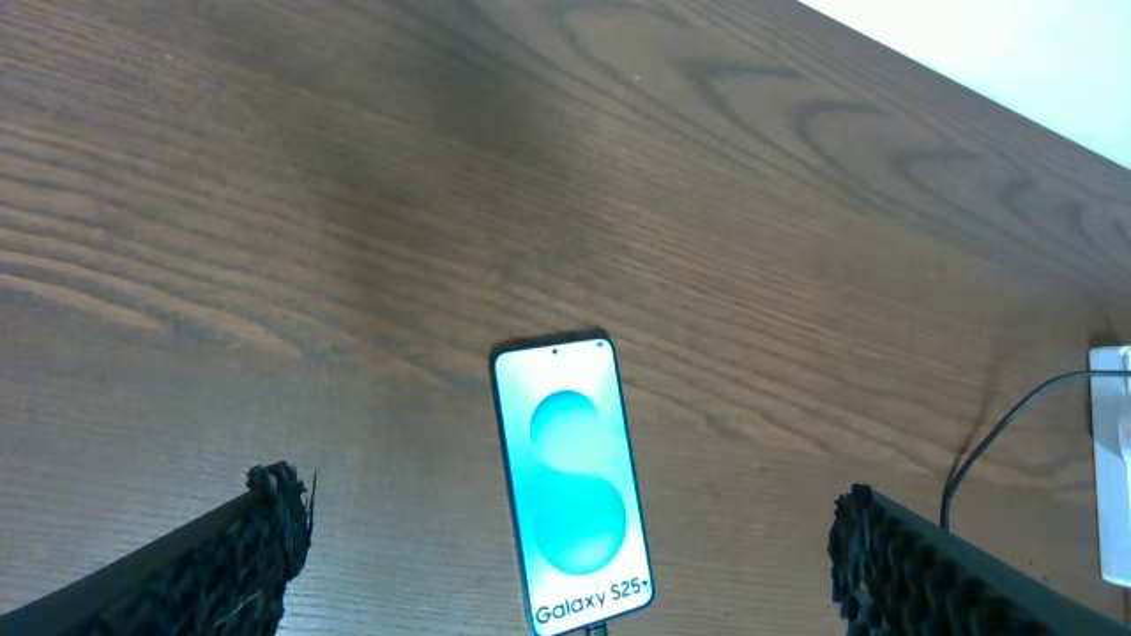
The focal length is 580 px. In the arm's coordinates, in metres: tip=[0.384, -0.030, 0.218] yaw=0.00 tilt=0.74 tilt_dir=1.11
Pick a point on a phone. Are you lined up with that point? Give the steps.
Phone: pixel (555, 377)
Going straight down, the gripper lands at: (405, 459)
Gap right in the image ≈ 0.079 m
Gap up in the image ≈ 0.046 m
Image right, in the arm's axes = (cos(yaw), sin(yaw)) = (cos(0.00), sin(0.00)) = (1.000, 0.000)
Image up, in the arm's axes = (-sin(yaw), cos(yaw)) = (0.000, 1.000)
Move = gap right * image right + gap up * image up = 0.079 * (1.000, 0.000) + 0.046 * (0.000, 1.000) = (0.079, 0.046) m
Goal = tip + move = (0.384, -0.030) + (0.079, 0.046) = (0.463, 0.016) m
Distance to move = sqrt(0.079^2 + 0.046^2) = 0.091 m
Lined up (within 0.02 m)? 0.091 >= 0.02, so no
